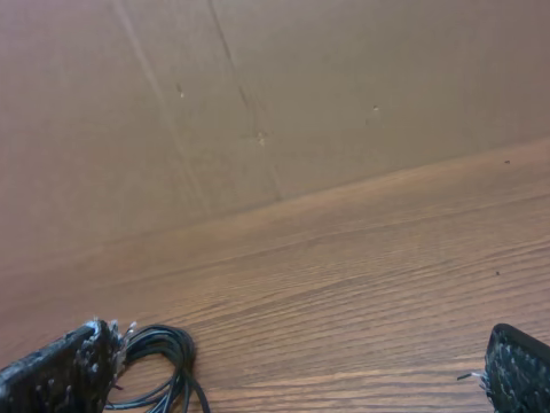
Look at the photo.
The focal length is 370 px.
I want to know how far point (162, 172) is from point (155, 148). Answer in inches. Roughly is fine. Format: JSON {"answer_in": 2}
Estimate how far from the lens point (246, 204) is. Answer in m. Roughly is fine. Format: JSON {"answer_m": 0.68}
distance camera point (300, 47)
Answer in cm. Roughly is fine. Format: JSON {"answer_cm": 55}
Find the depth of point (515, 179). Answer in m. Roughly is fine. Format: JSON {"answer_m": 0.46}
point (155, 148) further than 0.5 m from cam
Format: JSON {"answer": true}
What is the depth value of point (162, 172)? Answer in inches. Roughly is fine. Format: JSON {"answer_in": 27}
